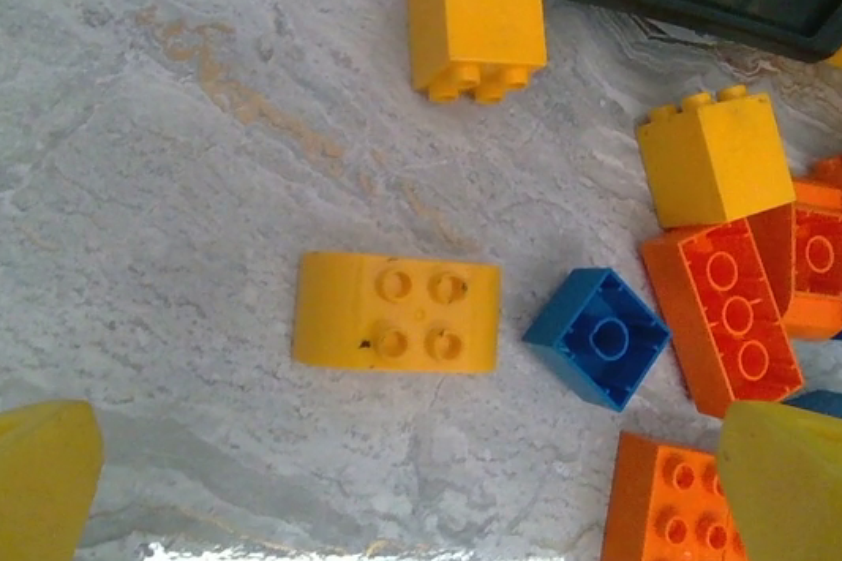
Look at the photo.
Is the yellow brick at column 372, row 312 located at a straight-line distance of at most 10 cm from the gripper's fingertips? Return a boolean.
true
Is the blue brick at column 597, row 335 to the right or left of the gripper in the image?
right
